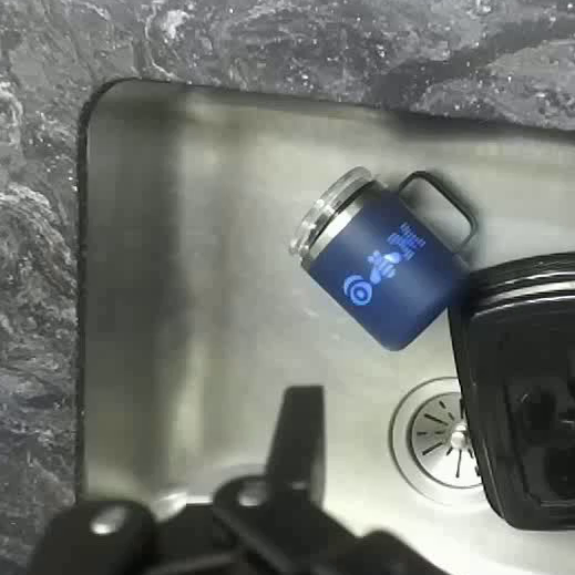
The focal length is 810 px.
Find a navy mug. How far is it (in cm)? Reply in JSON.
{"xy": [377, 257], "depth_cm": 57.4}
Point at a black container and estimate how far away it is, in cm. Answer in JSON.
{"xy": [554, 346], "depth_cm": 59.9}
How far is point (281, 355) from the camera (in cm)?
71.0
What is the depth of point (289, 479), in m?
0.124
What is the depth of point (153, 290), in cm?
69.1
